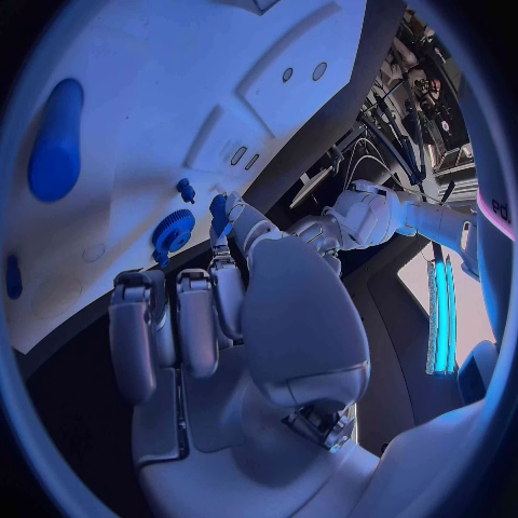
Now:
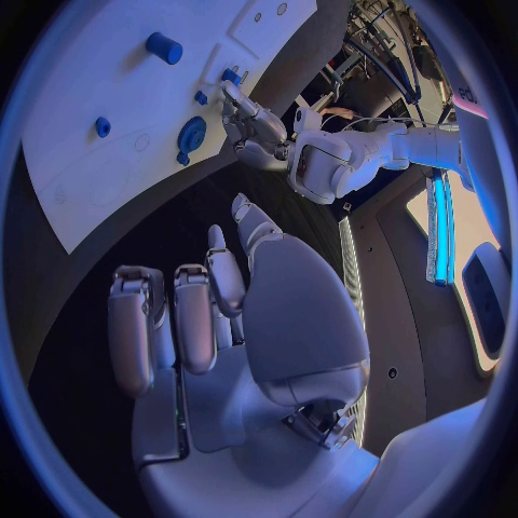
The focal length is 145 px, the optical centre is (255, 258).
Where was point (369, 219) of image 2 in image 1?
[360, 288]
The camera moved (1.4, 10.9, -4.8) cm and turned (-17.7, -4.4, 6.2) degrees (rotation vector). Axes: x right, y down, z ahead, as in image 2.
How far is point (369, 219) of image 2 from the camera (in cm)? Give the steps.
Match in image 1: (360, 288)
Lens distortion: too large to triangulate
Estimated depth ≈ 210.0 cm
